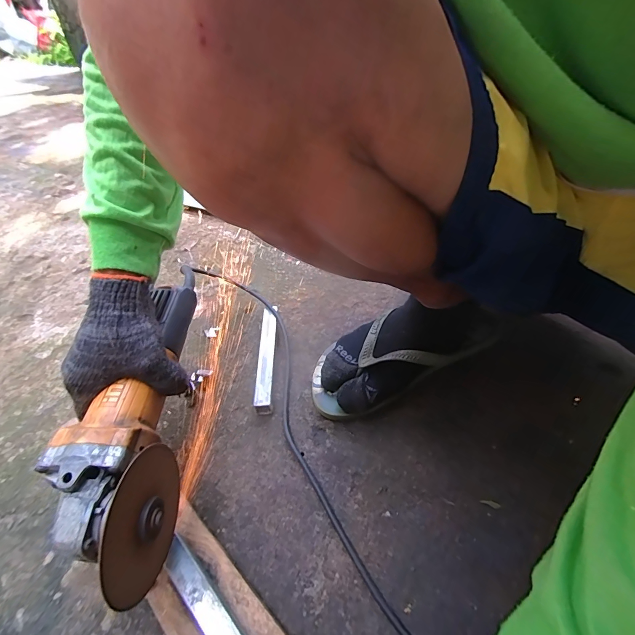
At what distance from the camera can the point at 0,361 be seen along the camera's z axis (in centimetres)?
49.3

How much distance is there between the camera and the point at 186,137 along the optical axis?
0.12 m

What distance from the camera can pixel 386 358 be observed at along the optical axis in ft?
1.25

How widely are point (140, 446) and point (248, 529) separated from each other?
0.13 metres

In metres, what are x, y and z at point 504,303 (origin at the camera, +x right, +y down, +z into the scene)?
(0.251, -0.018, 0.451)

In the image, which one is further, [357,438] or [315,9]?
[357,438]

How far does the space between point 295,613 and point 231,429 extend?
0.595 ft

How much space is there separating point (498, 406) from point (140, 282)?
15.74 inches

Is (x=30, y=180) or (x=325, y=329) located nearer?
(x=325, y=329)

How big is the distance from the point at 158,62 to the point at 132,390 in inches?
10.36

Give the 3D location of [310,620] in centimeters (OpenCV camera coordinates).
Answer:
(-0.5, 24.3, 27.1)

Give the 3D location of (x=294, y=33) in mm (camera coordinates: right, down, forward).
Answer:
(-7, -86, 102)

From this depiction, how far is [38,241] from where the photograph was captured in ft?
2.40

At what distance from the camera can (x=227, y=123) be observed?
11.7 centimetres

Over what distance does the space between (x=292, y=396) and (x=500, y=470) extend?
0.772 feet

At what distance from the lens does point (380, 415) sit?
394mm

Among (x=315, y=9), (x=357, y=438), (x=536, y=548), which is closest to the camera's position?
(x=315, y=9)

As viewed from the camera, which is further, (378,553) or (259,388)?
(259,388)

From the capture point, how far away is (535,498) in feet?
1.04

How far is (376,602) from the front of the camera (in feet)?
0.90

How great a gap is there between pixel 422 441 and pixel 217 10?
380 mm

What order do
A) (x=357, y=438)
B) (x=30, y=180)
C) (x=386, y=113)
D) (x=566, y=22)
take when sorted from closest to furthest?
(x=386, y=113), (x=566, y=22), (x=357, y=438), (x=30, y=180)

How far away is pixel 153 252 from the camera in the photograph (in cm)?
32.8
